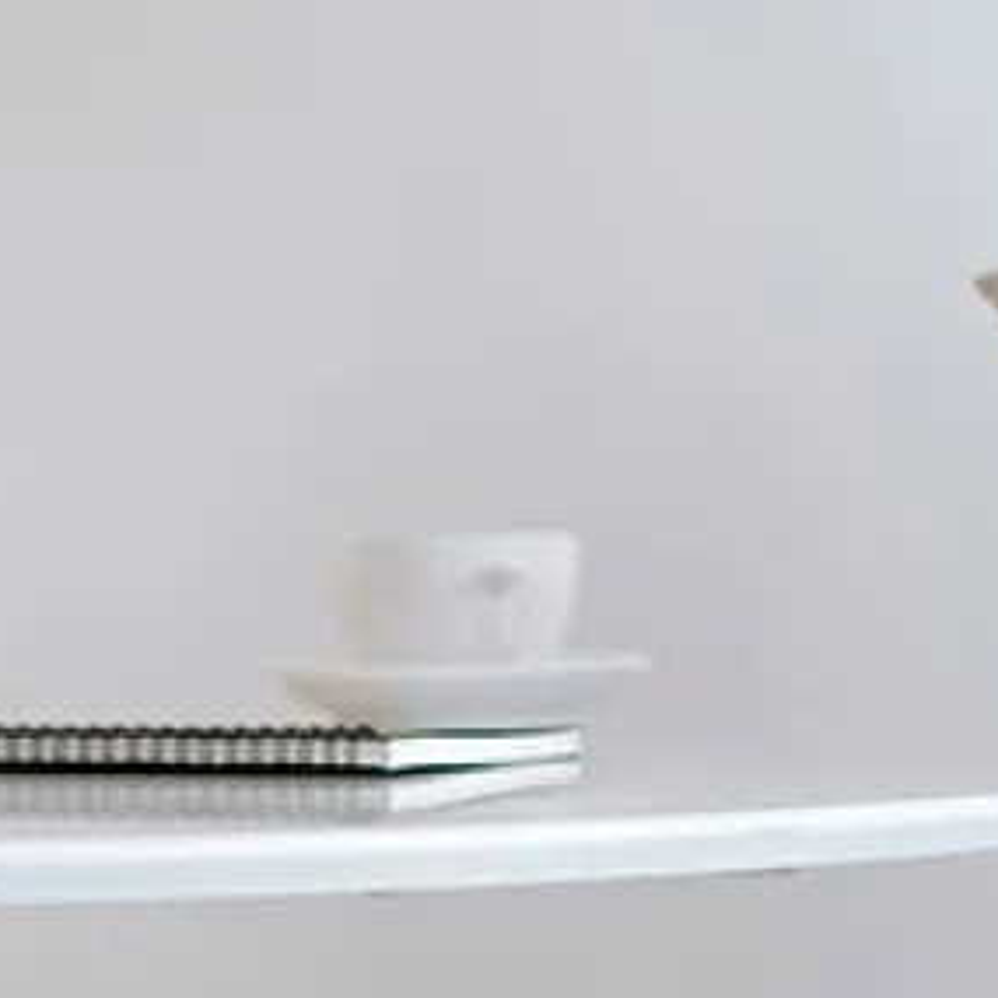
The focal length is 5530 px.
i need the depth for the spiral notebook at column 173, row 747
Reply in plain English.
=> Depth: 1.74 m.
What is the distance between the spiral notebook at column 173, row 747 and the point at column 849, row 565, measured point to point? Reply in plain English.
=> I get 0.82 m.
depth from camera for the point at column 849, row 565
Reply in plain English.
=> It's about 2.50 m away.
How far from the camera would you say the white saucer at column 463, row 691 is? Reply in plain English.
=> 1.87 m or so.
